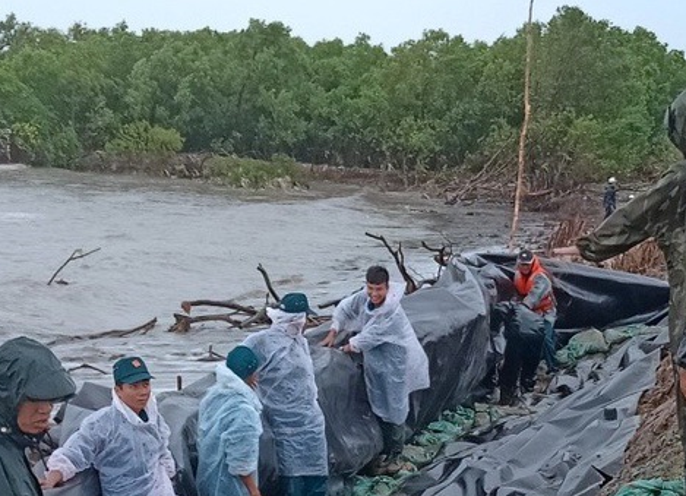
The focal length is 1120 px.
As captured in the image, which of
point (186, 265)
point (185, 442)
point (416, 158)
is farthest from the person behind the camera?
point (416, 158)

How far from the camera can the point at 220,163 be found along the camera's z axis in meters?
48.9

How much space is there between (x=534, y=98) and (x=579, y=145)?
7.23 m

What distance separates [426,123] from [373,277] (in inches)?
1649

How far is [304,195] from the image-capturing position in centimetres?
4452

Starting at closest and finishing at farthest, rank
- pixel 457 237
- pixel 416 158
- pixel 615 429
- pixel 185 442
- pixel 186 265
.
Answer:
pixel 185 442, pixel 615 429, pixel 186 265, pixel 457 237, pixel 416 158

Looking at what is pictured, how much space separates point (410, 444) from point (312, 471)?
195 centimetres

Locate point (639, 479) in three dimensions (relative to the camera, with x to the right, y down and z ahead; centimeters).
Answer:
(142, 110, 530)

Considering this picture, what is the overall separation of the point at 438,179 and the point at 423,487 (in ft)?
131

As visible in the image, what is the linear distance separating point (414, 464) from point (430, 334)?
1273 mm

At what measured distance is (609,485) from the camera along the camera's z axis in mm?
5652

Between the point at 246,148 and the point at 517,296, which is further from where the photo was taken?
the point at 246,148

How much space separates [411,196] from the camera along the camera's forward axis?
147 ft

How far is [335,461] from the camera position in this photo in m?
7.20

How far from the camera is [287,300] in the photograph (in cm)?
668

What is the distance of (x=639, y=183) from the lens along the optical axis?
3821 cm

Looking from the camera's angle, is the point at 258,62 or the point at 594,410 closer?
the point at 594,410

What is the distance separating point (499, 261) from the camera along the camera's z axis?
476 inches

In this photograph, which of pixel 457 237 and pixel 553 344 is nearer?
pixel 553 344

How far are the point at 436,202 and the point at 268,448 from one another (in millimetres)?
35733

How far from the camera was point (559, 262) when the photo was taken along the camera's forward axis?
39.7 feet

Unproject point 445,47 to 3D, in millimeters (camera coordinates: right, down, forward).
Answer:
(4991, -9781, 54229)

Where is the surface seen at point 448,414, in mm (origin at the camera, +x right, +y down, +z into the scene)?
(867, 1372, 9214)
